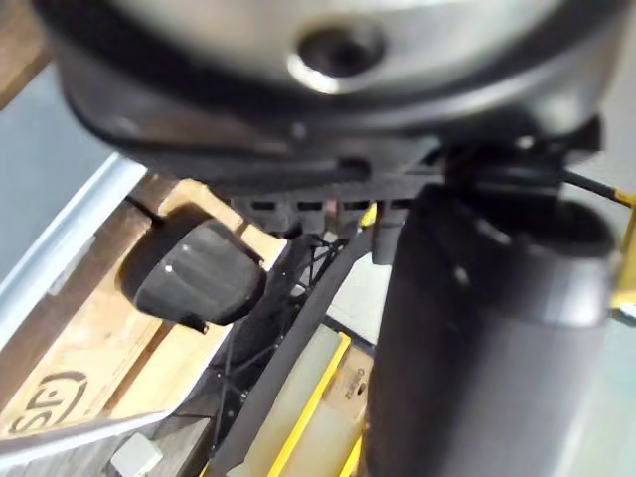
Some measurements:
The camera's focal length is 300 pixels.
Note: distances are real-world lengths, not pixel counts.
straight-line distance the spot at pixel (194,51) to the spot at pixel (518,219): 5.3 centimeters
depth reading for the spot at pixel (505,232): 4.3 centimeters
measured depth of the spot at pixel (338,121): 4.7 centimeters
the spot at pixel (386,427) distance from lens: 6.3 centimeters
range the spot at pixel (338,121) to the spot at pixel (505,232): 3.0 centimeters
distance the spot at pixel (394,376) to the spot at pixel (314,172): 4.3 centimeters
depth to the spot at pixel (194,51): 4.2 centimeters
